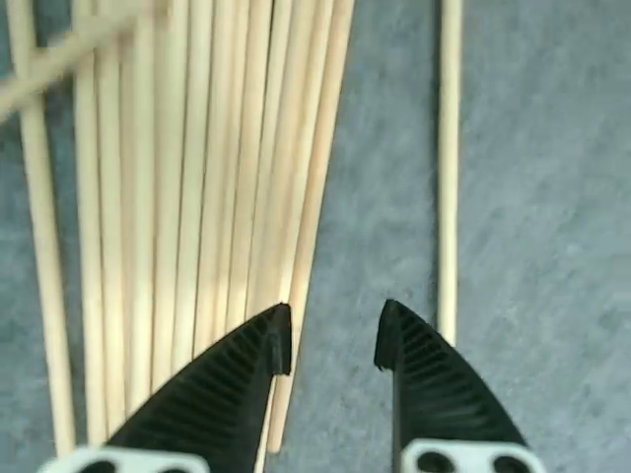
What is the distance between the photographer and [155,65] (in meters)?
0.136

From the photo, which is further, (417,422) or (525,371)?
(525,371)

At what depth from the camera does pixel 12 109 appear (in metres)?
0.130

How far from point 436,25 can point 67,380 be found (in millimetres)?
165

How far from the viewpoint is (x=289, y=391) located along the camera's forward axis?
155 mm

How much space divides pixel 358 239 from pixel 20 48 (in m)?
0.118

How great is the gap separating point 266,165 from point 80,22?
67mm

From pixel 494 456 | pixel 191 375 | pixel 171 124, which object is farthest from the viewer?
pixel 171 124

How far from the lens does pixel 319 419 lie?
6.33 inches

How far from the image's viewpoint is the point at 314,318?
15.5 cm

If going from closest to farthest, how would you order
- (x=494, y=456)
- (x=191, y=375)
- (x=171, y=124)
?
1. (x=494, y=456)
2. (x=191, y=375)
3. (x=171, y=124)

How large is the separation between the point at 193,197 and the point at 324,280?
52 millimetres

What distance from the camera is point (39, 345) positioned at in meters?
0.142

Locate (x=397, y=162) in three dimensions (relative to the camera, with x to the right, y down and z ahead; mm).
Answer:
(24, -25, 150)

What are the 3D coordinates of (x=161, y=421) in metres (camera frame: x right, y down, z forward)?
(-0.031, 0.035, 0.084)

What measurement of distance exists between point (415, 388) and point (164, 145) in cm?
10.2

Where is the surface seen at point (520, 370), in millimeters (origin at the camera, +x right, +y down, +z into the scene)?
(72, 50, 167)

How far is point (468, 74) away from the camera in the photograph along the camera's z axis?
0.487ft

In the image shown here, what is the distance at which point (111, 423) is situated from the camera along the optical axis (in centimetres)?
14.7

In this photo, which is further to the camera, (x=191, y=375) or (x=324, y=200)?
(x=324, y=200)

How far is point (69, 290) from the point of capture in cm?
14.3

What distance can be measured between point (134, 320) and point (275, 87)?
87 millimetres

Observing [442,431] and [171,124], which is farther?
[171,124]
